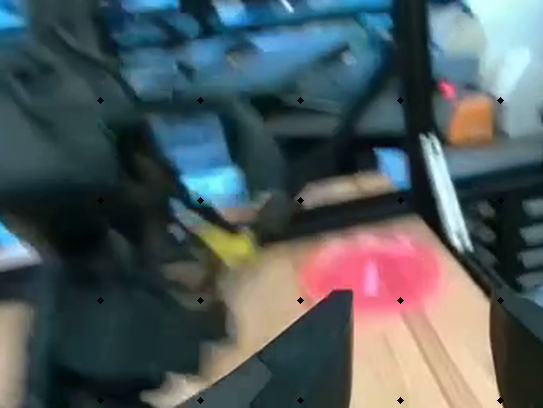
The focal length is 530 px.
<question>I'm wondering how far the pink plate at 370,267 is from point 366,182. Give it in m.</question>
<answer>0.241 meters</answer>
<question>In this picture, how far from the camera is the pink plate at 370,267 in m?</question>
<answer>0.609 meters</answer>
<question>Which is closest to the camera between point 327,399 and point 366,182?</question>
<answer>Point 327,399</answer>
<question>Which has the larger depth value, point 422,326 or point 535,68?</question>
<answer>Point 535,68</answer>
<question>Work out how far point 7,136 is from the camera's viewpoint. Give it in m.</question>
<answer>0.233 meters</answer>
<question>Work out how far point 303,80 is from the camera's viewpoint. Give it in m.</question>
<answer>1.128 meters</answer>
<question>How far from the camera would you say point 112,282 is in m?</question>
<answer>0.263 meters</answer>
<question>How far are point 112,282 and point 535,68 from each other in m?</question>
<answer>3.415 meters</answer>
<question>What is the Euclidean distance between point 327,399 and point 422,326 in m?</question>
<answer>0.461 meters</answer>
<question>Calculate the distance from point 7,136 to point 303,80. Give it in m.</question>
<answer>0.942 meters</answer>
